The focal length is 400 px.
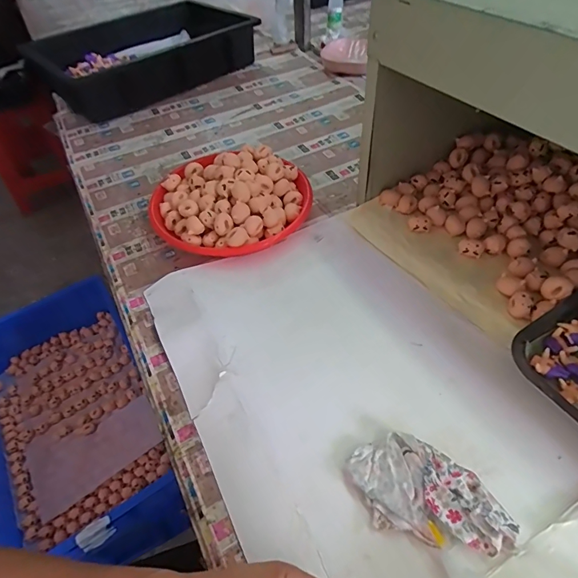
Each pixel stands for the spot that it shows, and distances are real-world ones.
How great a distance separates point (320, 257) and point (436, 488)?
0.308 m

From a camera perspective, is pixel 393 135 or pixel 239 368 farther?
pixel 393 135

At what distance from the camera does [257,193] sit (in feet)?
1.869

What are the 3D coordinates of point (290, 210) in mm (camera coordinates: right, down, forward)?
(3, -114, 582)

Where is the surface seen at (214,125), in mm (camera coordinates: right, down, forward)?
(-147, -321, 789)

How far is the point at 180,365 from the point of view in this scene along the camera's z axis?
43.8 cm

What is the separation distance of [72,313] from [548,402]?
1139 millimetres

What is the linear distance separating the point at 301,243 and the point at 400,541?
0.367m

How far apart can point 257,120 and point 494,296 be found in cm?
57.1

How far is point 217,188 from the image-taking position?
567 mm

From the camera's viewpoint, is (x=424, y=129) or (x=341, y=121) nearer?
(x=424, y=129)

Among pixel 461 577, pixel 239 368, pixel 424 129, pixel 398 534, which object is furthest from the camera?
pixel 424 129

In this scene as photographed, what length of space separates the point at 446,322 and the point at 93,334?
101.8 cm

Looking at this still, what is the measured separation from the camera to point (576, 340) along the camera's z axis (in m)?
0.413

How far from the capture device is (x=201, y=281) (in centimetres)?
51.4

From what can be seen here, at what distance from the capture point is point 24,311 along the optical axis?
1070mm

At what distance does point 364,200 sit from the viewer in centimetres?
58.8

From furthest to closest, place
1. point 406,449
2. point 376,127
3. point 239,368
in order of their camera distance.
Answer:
point 376,127 → point 239,368 → point 406,449

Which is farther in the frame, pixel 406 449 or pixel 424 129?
pixel 424 129

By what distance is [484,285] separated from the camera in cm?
48.5

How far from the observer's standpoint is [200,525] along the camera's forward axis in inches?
13.96

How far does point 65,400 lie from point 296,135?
84.9 centimetres

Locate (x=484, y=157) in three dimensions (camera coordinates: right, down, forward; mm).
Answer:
(294, -198, 604)
